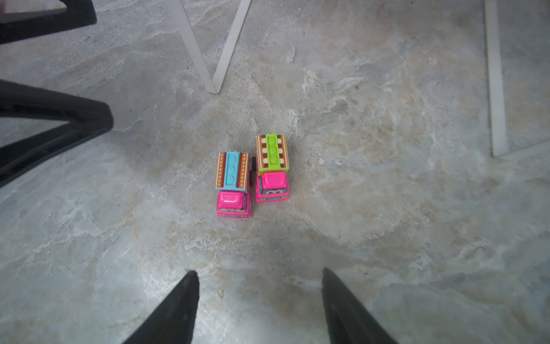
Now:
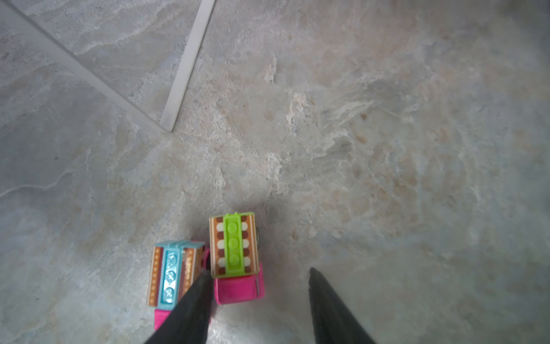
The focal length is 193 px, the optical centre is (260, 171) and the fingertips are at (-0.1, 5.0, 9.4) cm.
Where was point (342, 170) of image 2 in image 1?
[341, 121]
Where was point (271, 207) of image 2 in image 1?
[292, 145]
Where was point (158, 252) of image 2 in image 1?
[222, 155]
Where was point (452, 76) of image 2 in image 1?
[417, 62]
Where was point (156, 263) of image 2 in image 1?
[221, 162]
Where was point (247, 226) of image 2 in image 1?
[281, 141]
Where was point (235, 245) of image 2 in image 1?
[274, 151]
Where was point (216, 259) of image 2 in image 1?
[262, 159]
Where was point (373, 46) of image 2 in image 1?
[363, 41]
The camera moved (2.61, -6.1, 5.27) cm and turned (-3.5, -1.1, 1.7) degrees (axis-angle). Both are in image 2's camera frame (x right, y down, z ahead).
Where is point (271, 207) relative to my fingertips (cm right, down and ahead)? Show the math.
In image 1: (292, 145)
Lens distortion: small
With the camera's turn undone = (292, 145) rotated by (3.5, 1.1, -1.7) degrees = (295, 132)
Parallax in y = 132 − 207 = -75 px
Pixels from centre = 132 − 171 = -39 px
Depth = (focal length × move down − pixels from centre × move ahead) / parallax = (193 × (-6.1) − (-39) × 5.27) / (-75) = (-1177.3 − (-205.53)) / (-75) = -971.77 / (-75) = 13.0 cm
Right of the camera = (x − centre x) × depth / focal length = (271 − 260) × 13.0 / 193 = 0.7 cm
Down from the camera = (y − centre y) × depth / focal length = (207 − 171) × 13.0 / 193 = 2.4 cm
Offset = (right, down, depth) − fingertips = (0.7, 2.4, 13.0) − (-0.1, 5.0, 9.4) = (0.8, -2.6, 3.6) cm
Between the fingers? no
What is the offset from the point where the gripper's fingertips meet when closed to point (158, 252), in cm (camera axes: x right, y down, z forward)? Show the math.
In image 1: (222, 155)
Lens distortion: small
With the camera's turn undone = (222, 155) rotated by (3.5, 1.1, -1.7) degrees = (225, 144)
Parallax in y = 144 − 252 = -108 px
Pixels from centre = 144 − 171 = -27 px
Depth = (focal length × move down − pixels from centre × move ahead) / parallax = (193 × (-6.1) − (-27) × 5.27) / (-108) = (-1177.3 − (-142.29)) / (-108) = -1035.01 / (-108) = 9.6 cm
Right of the camera ≈ -5.1 cm
Down from the camera ≈ 3.8 cm
Offset = (right, down, depth) − fingertips = (-5.1, 3.8, 9.6) − (-0.1, 5.0, 9.4) = (-5.0, -1.2, 0.2) cm
Between the fingers? maybe
